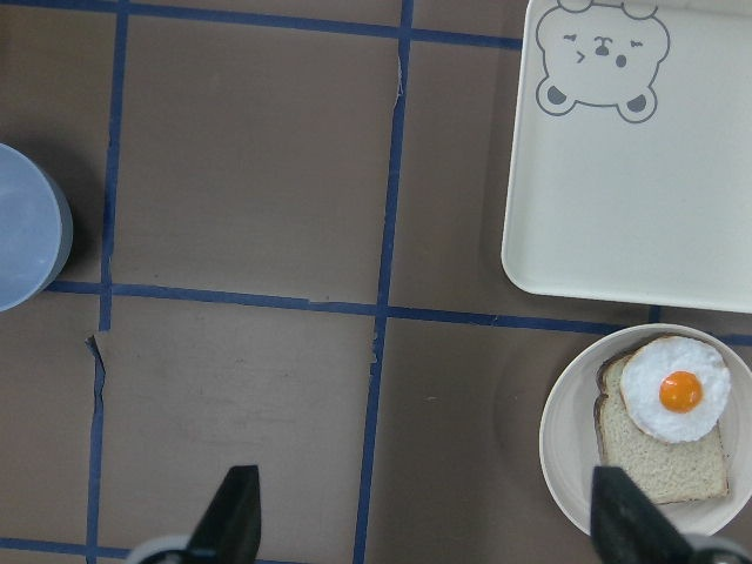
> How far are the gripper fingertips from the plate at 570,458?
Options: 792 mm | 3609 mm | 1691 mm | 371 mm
371 mm
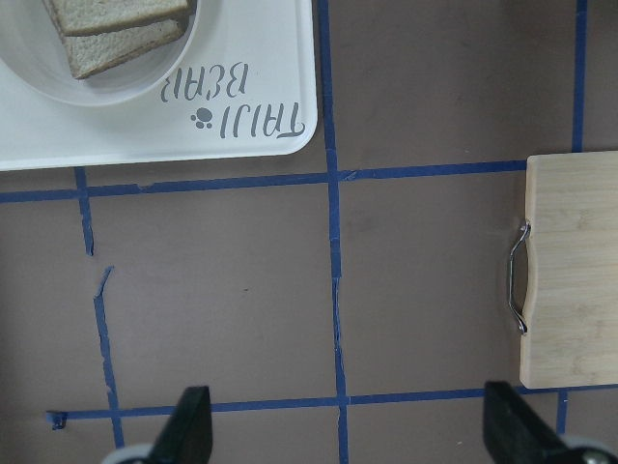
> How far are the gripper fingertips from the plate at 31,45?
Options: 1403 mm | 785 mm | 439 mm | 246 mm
439 mm
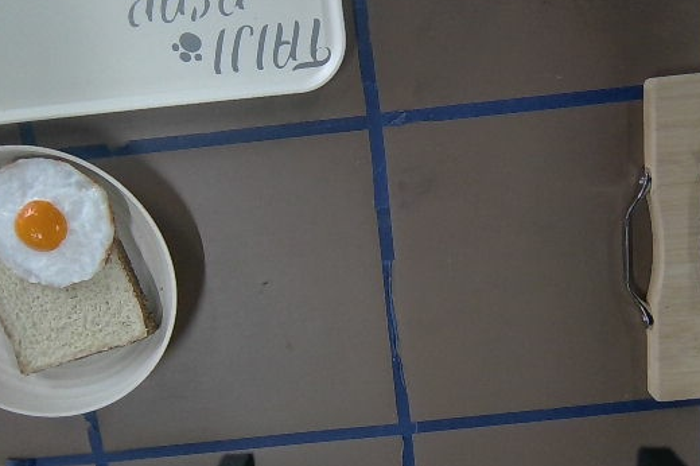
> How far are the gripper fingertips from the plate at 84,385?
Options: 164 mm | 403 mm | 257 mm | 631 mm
403 mm
